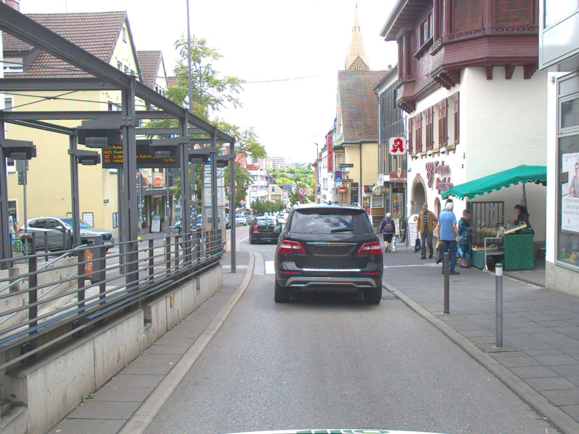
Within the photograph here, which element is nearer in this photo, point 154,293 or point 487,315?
point 154,293

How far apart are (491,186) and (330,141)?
167ft

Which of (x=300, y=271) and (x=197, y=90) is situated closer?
(x=300, y=271)

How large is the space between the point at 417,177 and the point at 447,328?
1691 cm

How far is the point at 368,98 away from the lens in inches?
2175

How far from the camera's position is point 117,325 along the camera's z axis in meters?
5.54

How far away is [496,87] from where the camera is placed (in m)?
17.1

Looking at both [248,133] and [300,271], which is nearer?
[300,271]

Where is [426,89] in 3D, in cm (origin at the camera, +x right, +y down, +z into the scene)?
(515, -457, 2166)

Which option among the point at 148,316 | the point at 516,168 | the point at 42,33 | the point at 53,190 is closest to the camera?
the point at 42,33

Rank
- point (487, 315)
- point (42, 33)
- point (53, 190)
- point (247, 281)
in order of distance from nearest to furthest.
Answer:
point (42, 33), point (487, 315), point (247, 281), point (53, 190)

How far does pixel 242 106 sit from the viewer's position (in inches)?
793

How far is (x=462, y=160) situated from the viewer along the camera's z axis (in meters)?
17.7

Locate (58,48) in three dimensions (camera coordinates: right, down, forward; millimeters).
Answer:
(-1798, -1253, 4622)

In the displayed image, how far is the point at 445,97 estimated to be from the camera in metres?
19.5

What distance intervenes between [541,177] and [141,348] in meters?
11.5

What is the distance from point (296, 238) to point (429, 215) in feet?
35.1

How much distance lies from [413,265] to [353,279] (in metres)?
8.36

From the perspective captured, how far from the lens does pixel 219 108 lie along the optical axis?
21536mm

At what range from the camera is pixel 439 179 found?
2016 cm

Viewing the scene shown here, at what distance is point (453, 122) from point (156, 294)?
1474 centimetres

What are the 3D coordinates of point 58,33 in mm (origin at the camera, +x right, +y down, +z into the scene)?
(-1758, -1331, 4518)

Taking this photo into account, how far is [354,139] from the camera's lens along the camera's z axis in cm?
5270
